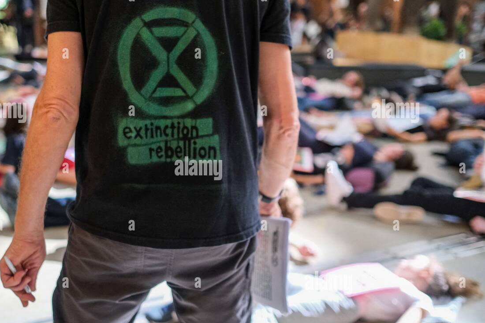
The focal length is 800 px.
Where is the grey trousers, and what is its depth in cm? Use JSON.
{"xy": [128, 282], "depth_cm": 195.7}
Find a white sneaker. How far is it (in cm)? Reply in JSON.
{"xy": [336, 184], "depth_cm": 382.3}
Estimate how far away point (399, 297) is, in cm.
278.6
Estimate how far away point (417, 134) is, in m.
5.394
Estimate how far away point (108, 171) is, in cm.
192.2
